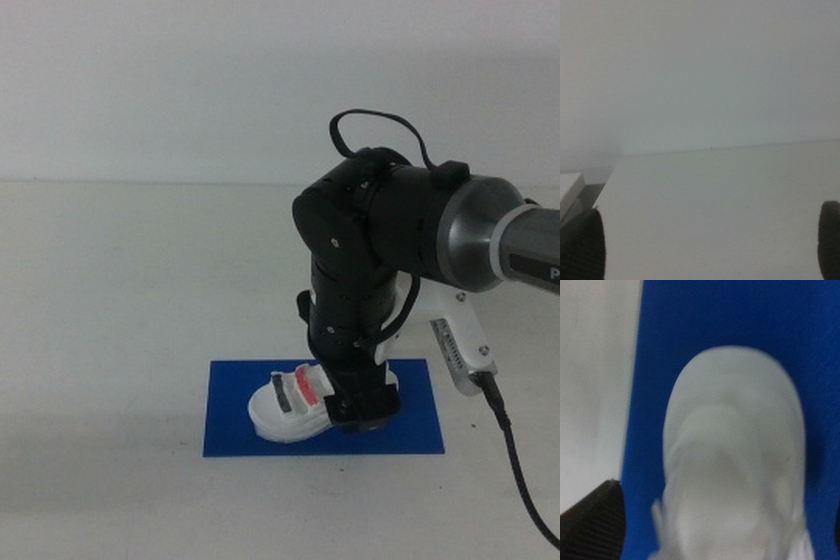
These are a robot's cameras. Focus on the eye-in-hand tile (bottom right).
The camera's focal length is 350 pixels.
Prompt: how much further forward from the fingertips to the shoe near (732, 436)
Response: 0.3 inches.

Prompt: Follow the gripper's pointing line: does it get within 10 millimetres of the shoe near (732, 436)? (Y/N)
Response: N.

